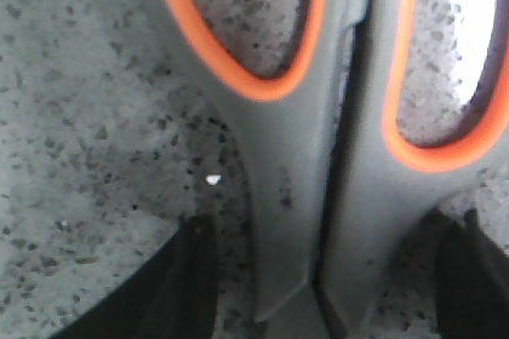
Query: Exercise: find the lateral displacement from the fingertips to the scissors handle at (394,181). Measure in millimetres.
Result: Right by 12 millimetres.
